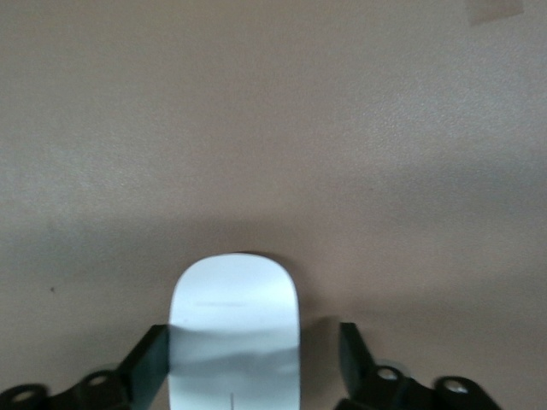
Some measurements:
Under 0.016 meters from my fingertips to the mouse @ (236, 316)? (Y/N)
N
